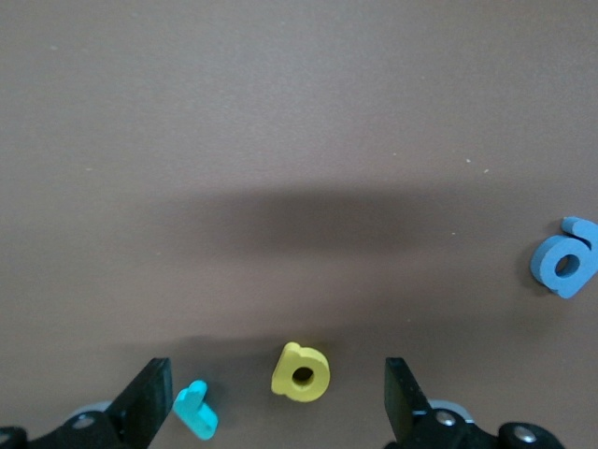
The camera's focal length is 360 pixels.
Give me the depth of pixel <56, 59>.
A: 15.0 cm B: 7.3 cm C: 30.9 cm
A
From where this photo was taken, how far away is pixel <89, 258>?
A: 9.1 cm B: 16.6 cm C: 5.0 cm D: 2.7 cm
B
Guess how far pixel <432, 324> is from the lens.
A: 7.9 cm B: 83.3 cm C: 17.3 cm D: 37.9 cm
C
